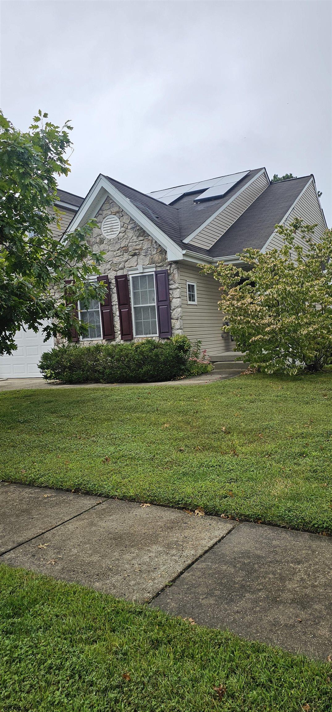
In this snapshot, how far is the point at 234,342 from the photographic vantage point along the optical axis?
1669 centimetres

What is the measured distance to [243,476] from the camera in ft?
14.2

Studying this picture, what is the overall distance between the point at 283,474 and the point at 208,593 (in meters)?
1.97

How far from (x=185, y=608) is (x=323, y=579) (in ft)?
2.61

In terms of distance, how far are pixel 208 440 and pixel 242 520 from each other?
2168 mm

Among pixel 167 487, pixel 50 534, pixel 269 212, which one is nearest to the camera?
pixel 50 534

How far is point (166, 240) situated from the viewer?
40.6 ft

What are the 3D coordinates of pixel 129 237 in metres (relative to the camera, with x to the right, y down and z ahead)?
(-1.04, -3.35, 13.34)

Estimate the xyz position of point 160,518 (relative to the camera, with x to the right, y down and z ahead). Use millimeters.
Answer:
(-41, 1258, 3645)

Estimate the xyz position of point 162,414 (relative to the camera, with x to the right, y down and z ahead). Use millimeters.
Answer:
(-53, 909, 7301)

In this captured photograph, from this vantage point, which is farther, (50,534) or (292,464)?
(292,464)

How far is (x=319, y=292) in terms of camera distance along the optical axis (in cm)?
973

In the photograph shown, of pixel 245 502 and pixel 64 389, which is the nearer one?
pixel 245 502

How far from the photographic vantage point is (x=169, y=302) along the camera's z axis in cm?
1270

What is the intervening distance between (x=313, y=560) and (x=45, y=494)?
99.5 inches

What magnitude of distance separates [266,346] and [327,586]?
7.98m

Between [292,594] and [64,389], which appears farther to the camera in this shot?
[64,389]

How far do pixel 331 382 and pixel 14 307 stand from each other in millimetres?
6026

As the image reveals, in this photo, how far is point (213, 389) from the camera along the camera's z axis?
9.21 metres

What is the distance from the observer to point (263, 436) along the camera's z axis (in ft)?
18.7

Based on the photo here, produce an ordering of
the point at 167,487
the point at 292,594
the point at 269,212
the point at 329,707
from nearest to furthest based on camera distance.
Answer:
the point at 329,707, the point at 292,594, the point at 167,487, the point at 269,212

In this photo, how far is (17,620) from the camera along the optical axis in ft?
7.86

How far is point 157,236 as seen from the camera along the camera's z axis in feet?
41.2
